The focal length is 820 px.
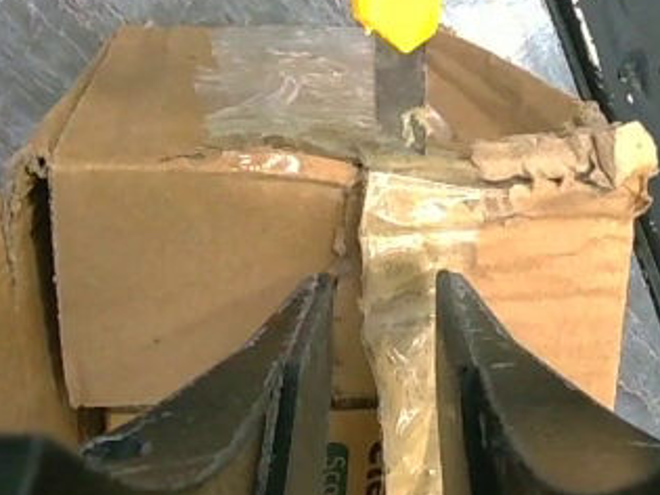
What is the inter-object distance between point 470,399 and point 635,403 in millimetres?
279

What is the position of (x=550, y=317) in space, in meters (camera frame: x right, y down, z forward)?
(0.043, 0.014, 0.159)

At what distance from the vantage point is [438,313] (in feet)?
0.46

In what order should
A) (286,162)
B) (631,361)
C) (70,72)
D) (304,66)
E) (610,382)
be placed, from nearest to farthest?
(286,162)
(610,382)
(304,66)
(70,72)
(631,361)

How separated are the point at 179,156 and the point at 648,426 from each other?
0.924ft

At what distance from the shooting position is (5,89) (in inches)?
10.22

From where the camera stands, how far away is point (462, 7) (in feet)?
0.90

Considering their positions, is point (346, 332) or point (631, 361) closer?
point (346, 332)

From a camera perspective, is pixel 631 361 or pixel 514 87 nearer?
pixel 514 87

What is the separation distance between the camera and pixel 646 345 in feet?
1.10

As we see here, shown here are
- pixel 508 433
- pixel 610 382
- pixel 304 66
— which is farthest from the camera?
pixel 304 66

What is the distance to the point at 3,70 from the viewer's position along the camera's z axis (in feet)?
0.84

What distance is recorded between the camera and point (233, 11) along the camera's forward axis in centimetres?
26.2

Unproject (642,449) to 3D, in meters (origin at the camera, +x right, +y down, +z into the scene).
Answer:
(0.029, 0.019, 0.075)

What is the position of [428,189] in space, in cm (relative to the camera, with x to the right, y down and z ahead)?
(1.8, -1.0, 14.4)

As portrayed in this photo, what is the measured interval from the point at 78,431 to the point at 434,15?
0.343ft

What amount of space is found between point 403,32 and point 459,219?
3.5 cm

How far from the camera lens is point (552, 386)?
0.09 meters

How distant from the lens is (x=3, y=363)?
0.458 feet

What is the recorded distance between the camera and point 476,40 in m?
0.28

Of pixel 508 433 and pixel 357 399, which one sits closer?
pixel 508 433

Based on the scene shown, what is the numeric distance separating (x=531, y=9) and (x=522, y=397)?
21.6 centimetres

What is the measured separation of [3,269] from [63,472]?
0.339 ft
